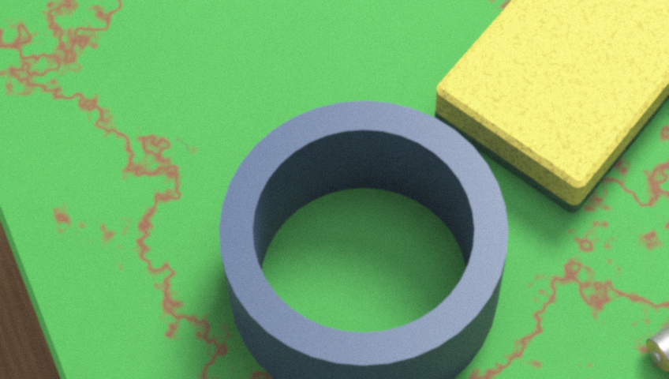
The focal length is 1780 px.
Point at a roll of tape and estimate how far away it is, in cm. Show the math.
Location: (361, 161)
Endpoints: (219, 239), (507, 239)
Apparent size = 507 - 219 = 288 px
Real size ≈ 9.8 cm
Depth = focal length * real size / apparent size = 1780 * 9.8 / 288 = 60.6 cm
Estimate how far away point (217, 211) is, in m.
0.67
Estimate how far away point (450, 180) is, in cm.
62.8
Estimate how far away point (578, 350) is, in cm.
64.2
